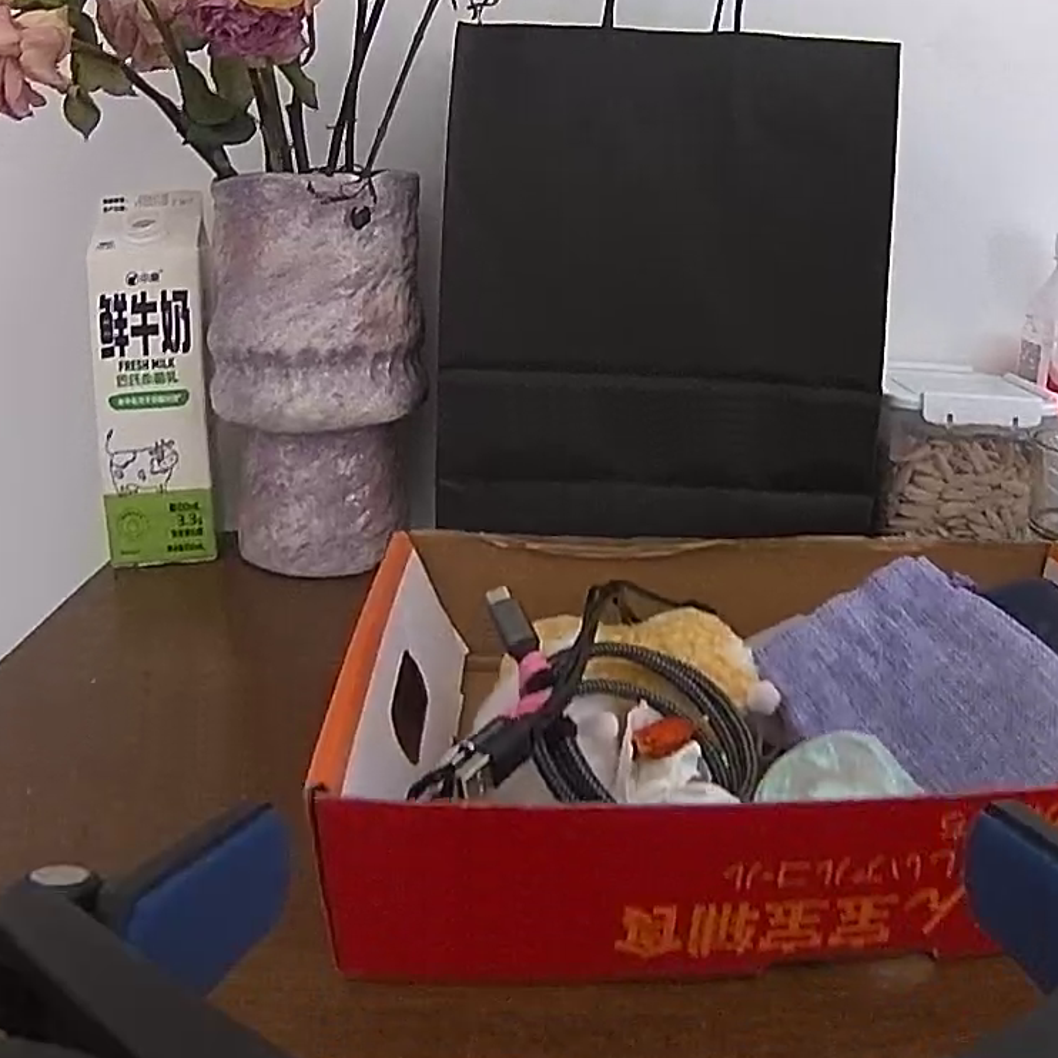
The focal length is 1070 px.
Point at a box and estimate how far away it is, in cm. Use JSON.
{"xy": [782, 914], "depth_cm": 30.1}
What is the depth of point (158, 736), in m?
0.439
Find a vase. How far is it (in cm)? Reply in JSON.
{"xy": [314, 379], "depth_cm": 57.3}
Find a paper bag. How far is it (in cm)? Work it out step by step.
Location: (668, 280)
Edge pixels: (445, 204), (890, 226)
Size in pixels = √((890 - 445)² + (226 - 204)²) = 446 px
True size ≈ 24.7 cm
Depth = focal length × true size / size in pixels = 1070 × 24.7 / 446 = 59.3 cm
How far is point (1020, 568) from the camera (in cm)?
51.7
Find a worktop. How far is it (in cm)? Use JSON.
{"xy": [69, 736], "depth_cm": 42.9}
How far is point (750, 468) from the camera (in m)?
0.609
